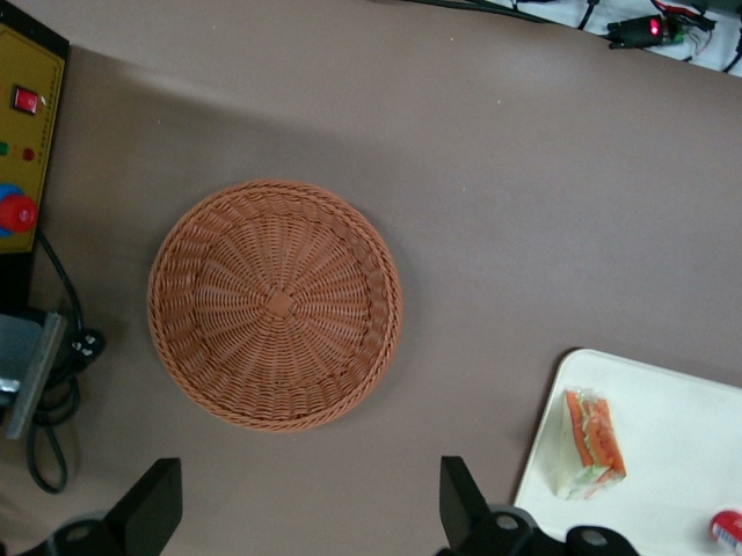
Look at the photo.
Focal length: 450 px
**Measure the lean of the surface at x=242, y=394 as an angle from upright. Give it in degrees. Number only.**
51

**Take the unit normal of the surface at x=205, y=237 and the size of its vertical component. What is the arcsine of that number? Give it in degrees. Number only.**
48

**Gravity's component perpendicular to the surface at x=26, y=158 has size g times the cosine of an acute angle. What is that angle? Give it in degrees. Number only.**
89

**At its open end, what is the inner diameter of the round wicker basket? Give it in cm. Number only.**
27

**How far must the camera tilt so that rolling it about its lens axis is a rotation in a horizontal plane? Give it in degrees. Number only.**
5

